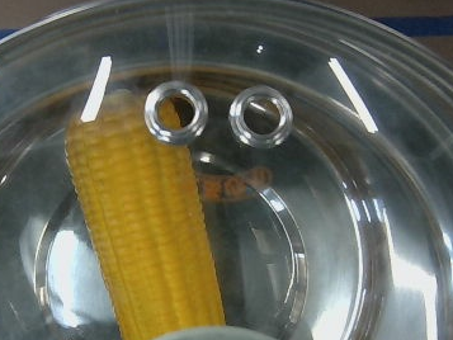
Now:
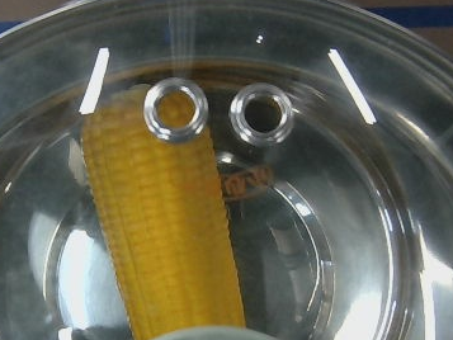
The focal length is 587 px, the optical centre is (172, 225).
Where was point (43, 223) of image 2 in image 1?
[33, 222]
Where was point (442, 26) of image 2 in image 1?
[407, 35]
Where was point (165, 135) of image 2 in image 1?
moved
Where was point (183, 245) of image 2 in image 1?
[161, 238]
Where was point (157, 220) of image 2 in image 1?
[137, 214]
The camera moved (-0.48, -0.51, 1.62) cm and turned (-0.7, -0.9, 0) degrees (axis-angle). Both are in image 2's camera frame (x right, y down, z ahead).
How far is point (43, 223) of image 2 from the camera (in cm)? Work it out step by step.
Same point in image 1: (33, 222)
Lens distortion: small
With the camera's turn undone = (33, 222) rotated by (0.7, 0.9, 0) degrees = (43, 215)
Parallax in y = 215 - 223 = -8 px, too small to triangulate
Estimated depth ≈ 26.0 cm
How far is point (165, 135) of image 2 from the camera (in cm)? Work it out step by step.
Same point in image 1: it moved, so can't triangulate
Estimated depth ≈ 20.3 cm
